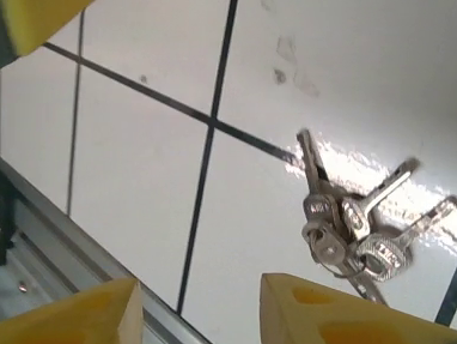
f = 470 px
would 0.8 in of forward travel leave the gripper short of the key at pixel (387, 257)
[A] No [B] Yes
B
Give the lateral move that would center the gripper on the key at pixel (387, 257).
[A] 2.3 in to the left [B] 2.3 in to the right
B
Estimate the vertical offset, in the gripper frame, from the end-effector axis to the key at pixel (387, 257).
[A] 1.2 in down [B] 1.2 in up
A
